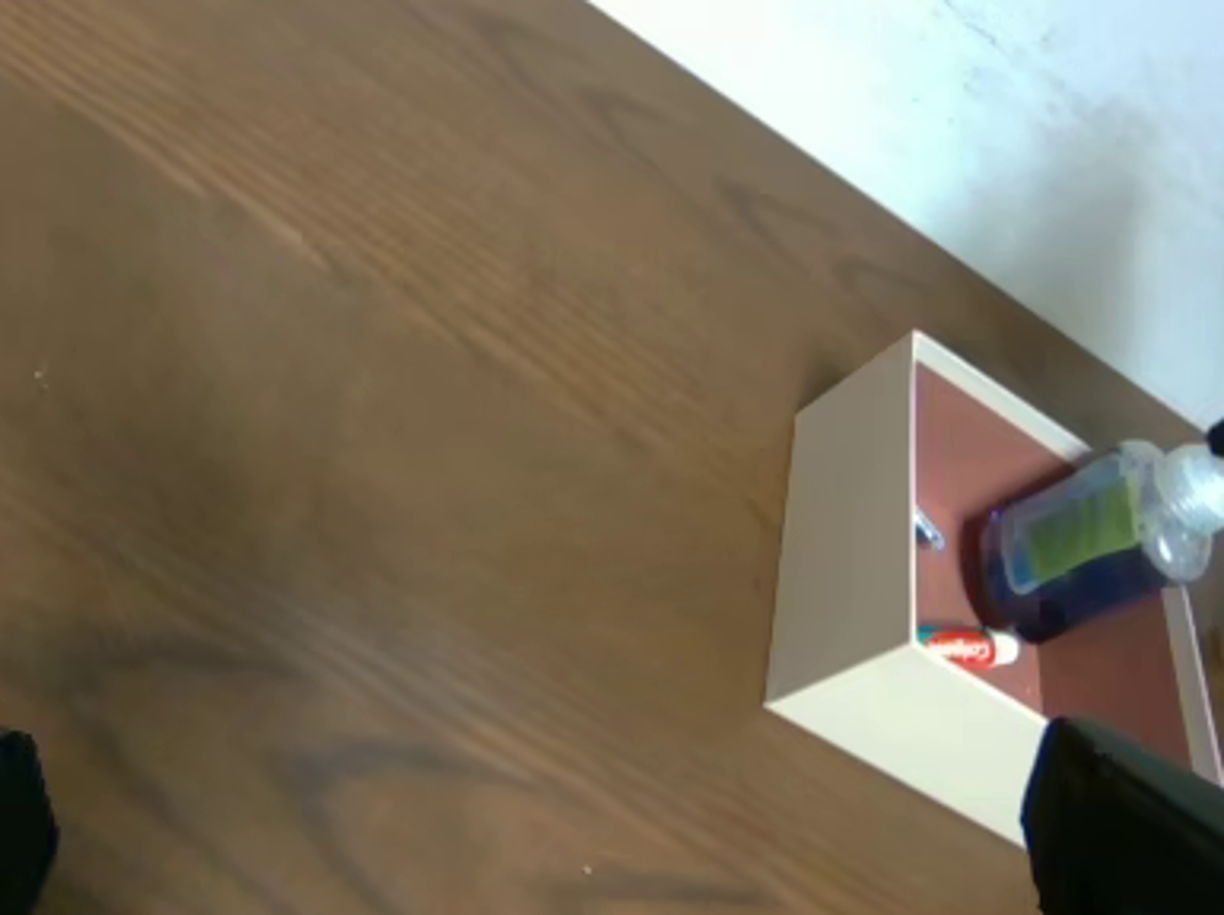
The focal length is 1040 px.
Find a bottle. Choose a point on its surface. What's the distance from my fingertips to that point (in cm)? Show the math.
Where the fingertips would meet: pixel (502, 777), depth ≈ 9.5 cm
Bottle: pixel (1101, 538), depth ≈ 51.8 cm
Forward = object depth − fingertip depth = 51.8 − 9.5 = 42.3 cm
Right of the fingertips ≈ 29.8 cm
Down from the fingertips ≈ 3.0 cm
Total distance = √(forward² + right² + down²) = √(42.3² + 29.8² + 3.0²) = 51.8 cm
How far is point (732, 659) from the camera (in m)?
0.482
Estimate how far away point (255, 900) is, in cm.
33.4
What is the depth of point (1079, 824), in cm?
8.7
